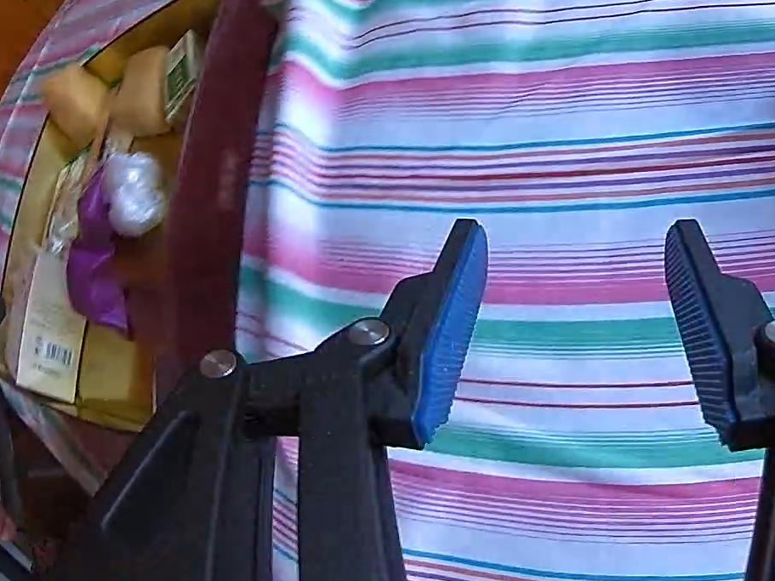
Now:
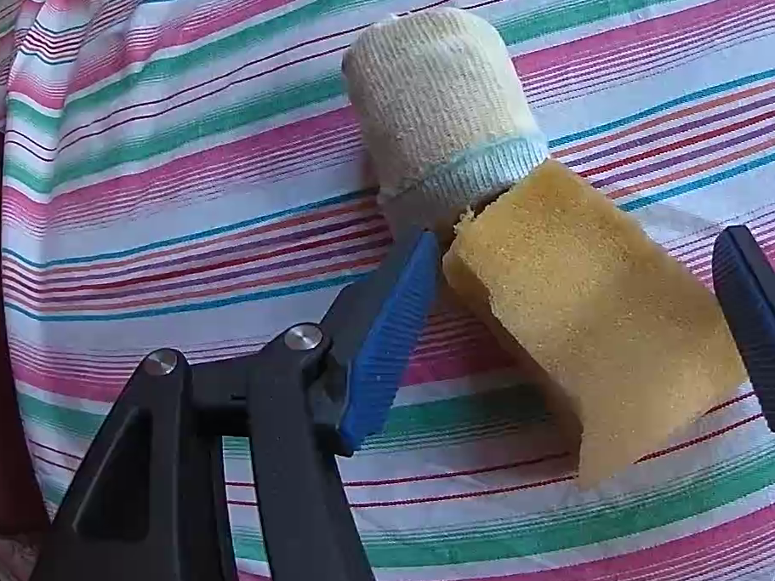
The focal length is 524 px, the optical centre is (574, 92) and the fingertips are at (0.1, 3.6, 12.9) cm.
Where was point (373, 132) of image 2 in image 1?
out of view
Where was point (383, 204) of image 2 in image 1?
out of view
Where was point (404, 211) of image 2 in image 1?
out of view
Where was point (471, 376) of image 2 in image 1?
out of view
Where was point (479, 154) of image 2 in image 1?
out of view
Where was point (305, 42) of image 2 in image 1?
out of view
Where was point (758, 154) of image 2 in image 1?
out of view
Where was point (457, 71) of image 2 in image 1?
out of view
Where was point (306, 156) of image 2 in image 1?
[735, 86]
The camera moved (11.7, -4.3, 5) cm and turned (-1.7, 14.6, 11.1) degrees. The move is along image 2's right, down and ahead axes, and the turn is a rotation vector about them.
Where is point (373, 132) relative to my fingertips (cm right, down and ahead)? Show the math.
In image 1: out of view, so can't triangulate
Estimated depth ≈ 15.2 cm
Right of the camera ≈ -6.2 cm
Down from the camera ≈ 1.2 cm
From the fingertips = (right, down, depth) - fingertips = (-6.2, 1.2, 15.2) - (0.1, 3.6, 12.9) = (-6.3, -2.4, 2.3) cm
Between the fingers? no
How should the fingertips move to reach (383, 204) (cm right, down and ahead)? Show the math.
In image 1: out of view, so can't triangulate
Estimated depth ≈ 15.1 cm
Right of the camera ≈ -5.9 cm
Down from the camera ≈ 3.5 cm
From the fingertips = (right, down, depth) - fingertips = (-5.9, 3.5, 15.1) - (0.1, 3.6, 12.9) = (-6.0, -0.1, 2.2) cm
Between the fingers? no
